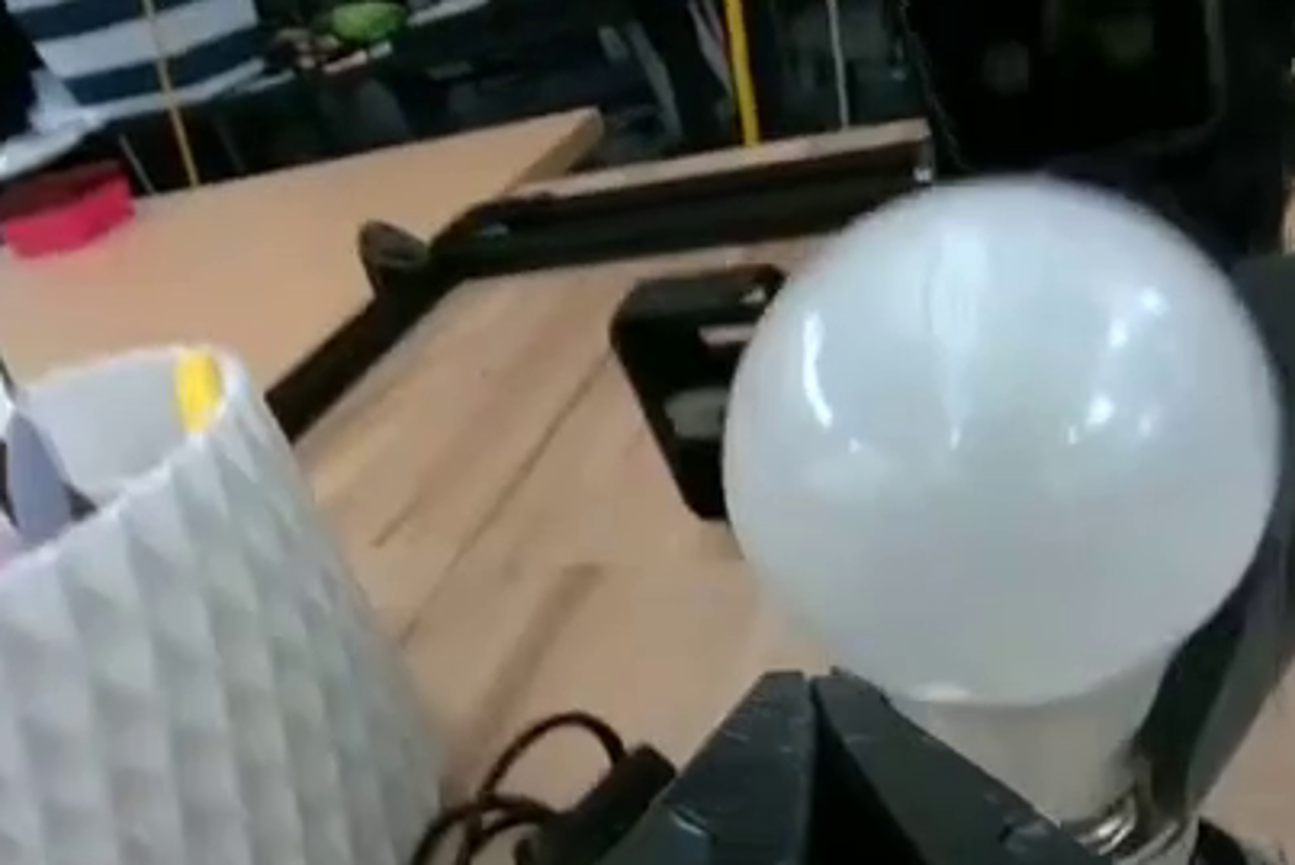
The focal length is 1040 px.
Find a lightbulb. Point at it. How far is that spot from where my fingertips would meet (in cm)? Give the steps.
Where the fingertips would meet: pixel (780, 727), depth ≈ 11.0 cm
Lightbulb: pixel (1007, 422), depth ≈ 10.0 cm
Ahead = object depth - fingertip depth = 10.0 - 11.0 = -1.0 cm
Right of the fingertips ≈ 2.1 cm
Down from the fingertips ≈ -3.1 cm
Straight-line distance = √(ahead² + right² + down²) = √((-1.0)² + 2.1² + (-3.1)²) = 3.9 cm
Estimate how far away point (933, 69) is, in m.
0.159
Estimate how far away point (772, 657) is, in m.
0.294
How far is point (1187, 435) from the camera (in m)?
0.099
